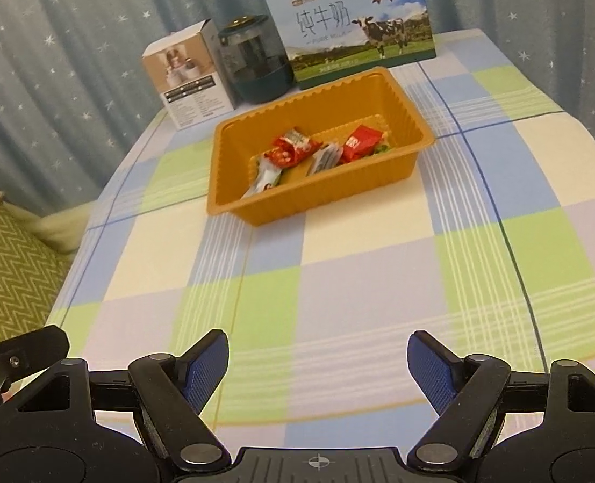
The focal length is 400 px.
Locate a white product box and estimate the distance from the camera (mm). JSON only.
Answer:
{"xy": [188, 83], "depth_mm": 734}

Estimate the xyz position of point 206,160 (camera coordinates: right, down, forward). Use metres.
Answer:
(-0.157, -0.138, 0.670)

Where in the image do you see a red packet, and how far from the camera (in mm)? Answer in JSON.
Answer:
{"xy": [290, 150], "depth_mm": 553}

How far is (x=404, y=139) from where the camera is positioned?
1.593 ft

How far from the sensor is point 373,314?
1.195 ft

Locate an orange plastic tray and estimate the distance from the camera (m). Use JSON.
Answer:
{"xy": [406, 107], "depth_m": 0.462}

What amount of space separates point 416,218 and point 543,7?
745 millimetres

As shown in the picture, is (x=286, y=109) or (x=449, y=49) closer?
(x=286, y=109)

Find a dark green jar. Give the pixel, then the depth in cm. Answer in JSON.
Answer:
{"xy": [255, 58], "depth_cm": 69.6}

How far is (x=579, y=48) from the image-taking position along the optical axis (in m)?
0.81

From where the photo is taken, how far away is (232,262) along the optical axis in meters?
0.48

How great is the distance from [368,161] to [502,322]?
21.6 cm

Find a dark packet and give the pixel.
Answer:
(326, 158)

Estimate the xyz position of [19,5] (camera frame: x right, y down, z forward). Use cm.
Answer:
(-75.9, -63.1, 74.8)

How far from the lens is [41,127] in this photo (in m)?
1.08

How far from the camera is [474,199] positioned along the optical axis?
41.3 cm

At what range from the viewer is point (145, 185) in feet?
2.27

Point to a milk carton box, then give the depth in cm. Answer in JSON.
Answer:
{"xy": [352, 26], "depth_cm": 64.5}

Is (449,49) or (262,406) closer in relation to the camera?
(262,406)

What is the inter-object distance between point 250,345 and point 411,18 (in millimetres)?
606

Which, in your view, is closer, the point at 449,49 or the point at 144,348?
the point at 144,348

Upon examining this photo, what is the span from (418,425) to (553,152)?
36.3cm

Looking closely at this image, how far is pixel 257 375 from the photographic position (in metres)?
0.36
